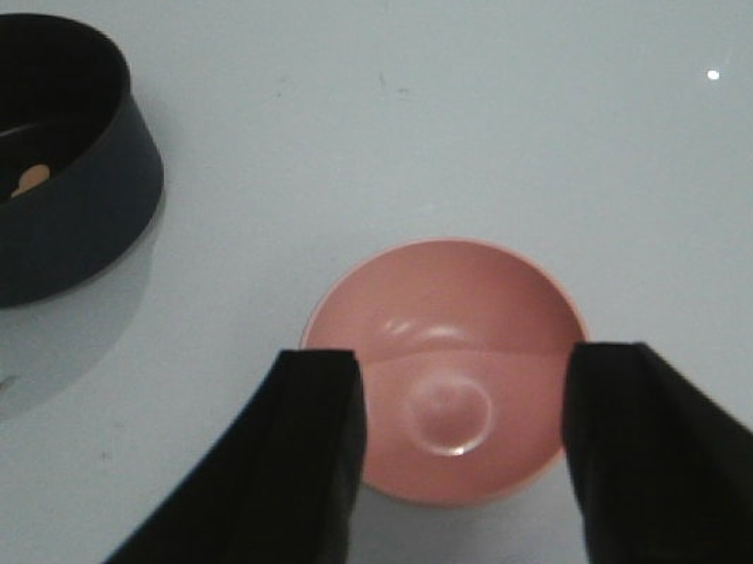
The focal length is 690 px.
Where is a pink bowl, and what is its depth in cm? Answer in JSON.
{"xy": [459, 331], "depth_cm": 37.5}
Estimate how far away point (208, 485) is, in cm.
7.9
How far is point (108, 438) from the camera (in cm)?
35.2
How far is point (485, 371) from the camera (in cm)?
36.6
